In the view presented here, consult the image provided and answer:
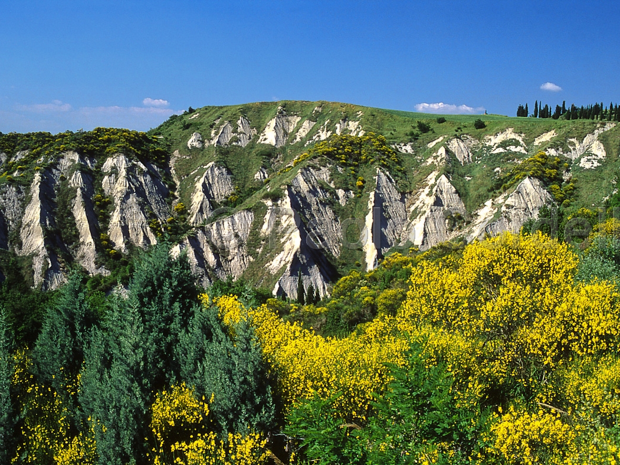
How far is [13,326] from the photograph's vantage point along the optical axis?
36406 mm

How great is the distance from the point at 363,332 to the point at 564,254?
13.7m

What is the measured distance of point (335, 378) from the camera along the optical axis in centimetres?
1759

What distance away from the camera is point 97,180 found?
7603cm

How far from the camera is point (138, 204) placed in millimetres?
73866

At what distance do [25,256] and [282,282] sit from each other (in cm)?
3942

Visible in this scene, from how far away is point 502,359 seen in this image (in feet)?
59.2

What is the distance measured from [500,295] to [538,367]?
3249 mm

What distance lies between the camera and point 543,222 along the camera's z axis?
52.9 metres

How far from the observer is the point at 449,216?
238 feet

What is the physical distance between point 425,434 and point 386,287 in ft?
109

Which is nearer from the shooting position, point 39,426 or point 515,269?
point 39,426

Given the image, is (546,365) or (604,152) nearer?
(546,365)

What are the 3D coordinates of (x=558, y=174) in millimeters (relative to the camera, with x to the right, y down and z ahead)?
(40238, -9313, 70068)

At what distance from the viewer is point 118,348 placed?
1829 cm

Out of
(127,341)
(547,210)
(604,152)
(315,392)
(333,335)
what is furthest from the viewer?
(604,152)

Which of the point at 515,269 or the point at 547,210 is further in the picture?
the point at 547,210

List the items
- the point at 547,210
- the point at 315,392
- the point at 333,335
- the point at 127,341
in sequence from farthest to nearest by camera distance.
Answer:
the point at 547,210
the point at 333,335
the point at 127,341
the point at 315,392

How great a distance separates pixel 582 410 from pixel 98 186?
78.9 meters

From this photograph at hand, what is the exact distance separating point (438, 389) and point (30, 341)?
1467 inches

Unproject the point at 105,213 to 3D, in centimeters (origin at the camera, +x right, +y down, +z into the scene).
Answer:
(-3570, -323, 7228)

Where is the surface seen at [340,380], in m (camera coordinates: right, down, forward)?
(1.23, 6.13, 17.51)

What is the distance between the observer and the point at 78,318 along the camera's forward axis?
2225 centimetres
